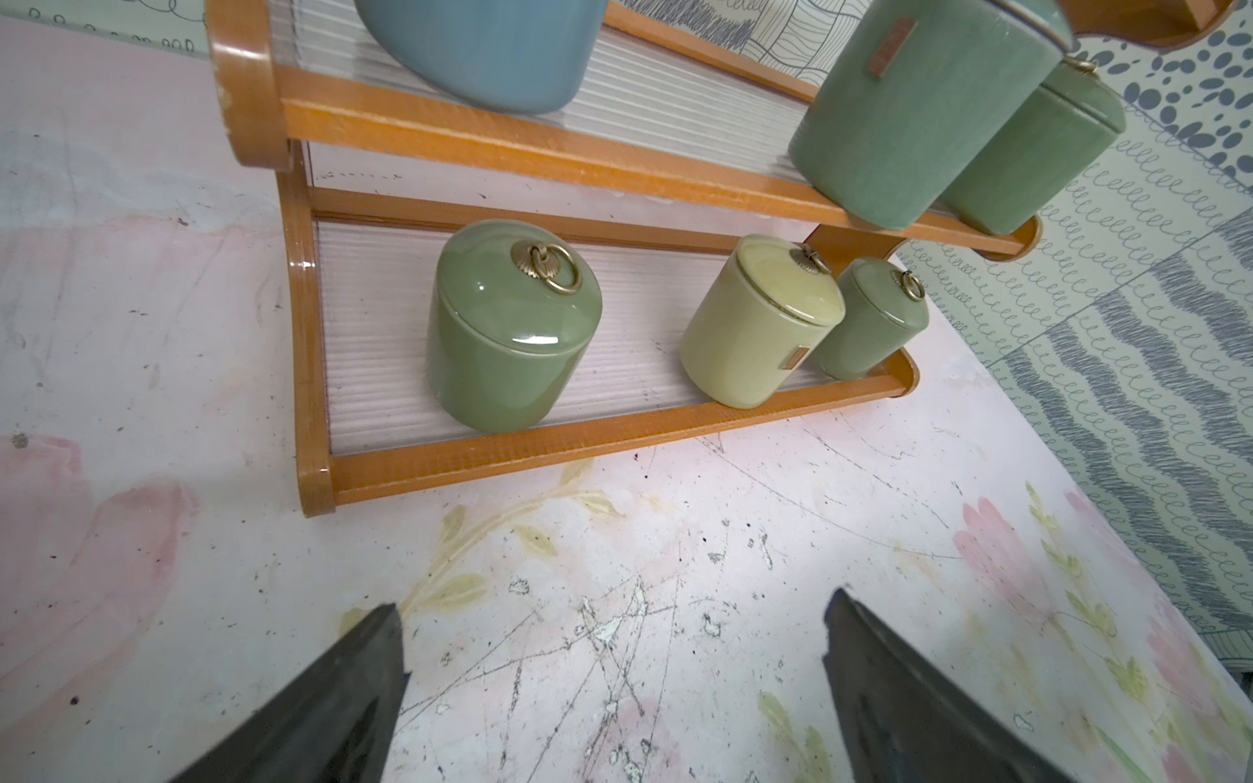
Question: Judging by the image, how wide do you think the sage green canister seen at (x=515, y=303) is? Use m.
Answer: 0.068 meters

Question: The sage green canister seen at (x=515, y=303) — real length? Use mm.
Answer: 97 millimeters

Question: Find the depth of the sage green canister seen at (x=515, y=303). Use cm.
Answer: 17.9 centimeters

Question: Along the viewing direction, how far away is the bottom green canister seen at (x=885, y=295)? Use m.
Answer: 0.338 meters

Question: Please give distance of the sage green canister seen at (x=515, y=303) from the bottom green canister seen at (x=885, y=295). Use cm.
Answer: 29.5 centimeters

